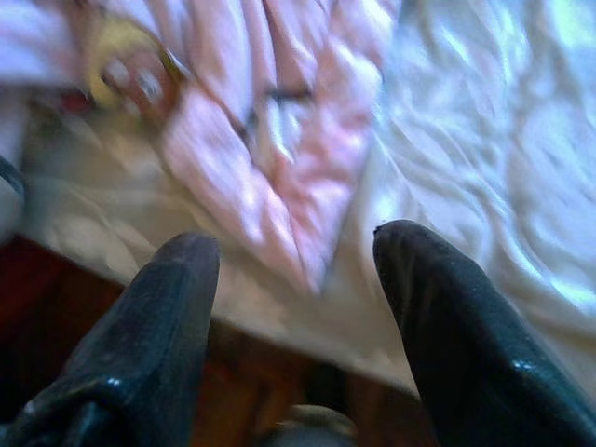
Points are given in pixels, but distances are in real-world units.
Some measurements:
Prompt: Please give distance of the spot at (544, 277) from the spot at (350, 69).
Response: 19.3 cm

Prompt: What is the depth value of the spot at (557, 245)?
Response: 25.9 cm

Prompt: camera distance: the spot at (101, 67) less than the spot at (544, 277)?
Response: yes

